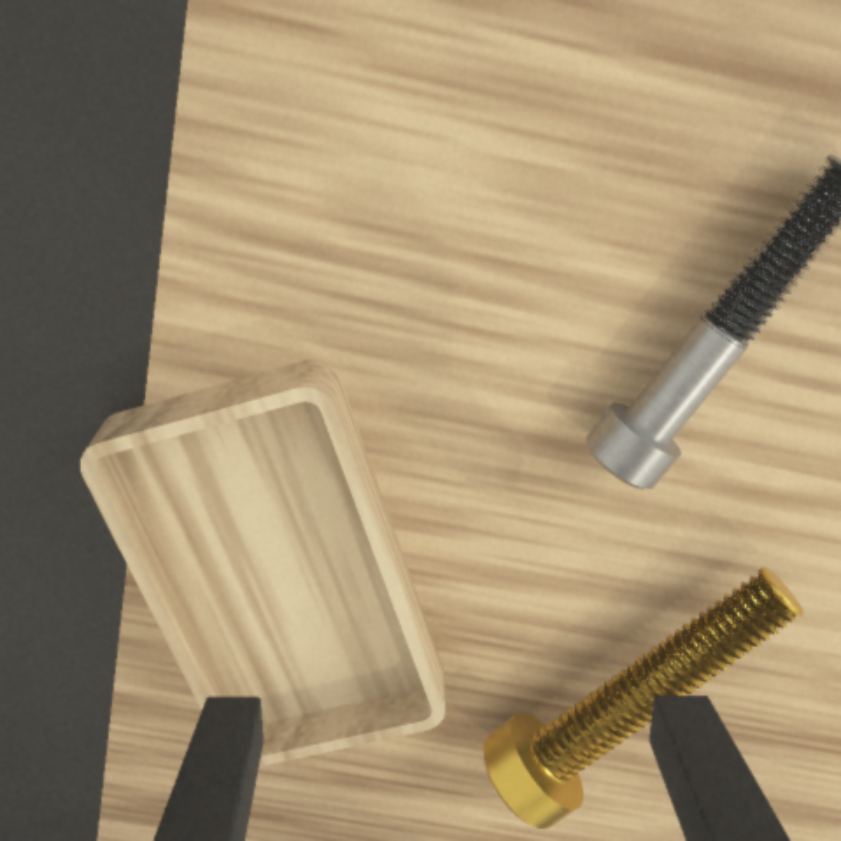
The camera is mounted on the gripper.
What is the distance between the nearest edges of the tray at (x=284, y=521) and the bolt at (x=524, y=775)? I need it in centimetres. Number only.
1.3
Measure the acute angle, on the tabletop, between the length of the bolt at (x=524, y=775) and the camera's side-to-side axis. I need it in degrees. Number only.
46
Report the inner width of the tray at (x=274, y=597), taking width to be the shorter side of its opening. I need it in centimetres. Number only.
4.4
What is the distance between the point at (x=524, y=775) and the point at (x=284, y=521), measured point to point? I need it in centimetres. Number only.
7.2
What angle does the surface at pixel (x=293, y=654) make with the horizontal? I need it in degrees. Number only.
0
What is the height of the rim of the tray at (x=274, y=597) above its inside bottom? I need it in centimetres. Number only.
1.0
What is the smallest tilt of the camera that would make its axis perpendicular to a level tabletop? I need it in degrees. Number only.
26
